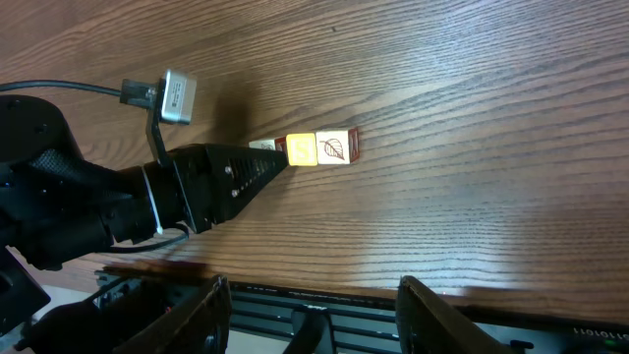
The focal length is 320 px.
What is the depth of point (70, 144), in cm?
18.8
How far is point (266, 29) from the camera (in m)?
0.318
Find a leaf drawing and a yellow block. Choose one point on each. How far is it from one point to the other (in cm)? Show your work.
Leaf drawing: at (332, 147), depth ≈ 28.2 cm
Yellow block: at (300, 142), depth ≈ 29.5 cm
Difference across the image ≈ 3.0 cm
Depth difference = 29.5 − 28.2 = 1.3 cm
Total distance = √(difference across the image² + depth difference²) = √(3.0² + 1.3²) = 3.3 cm
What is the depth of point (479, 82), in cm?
25.0
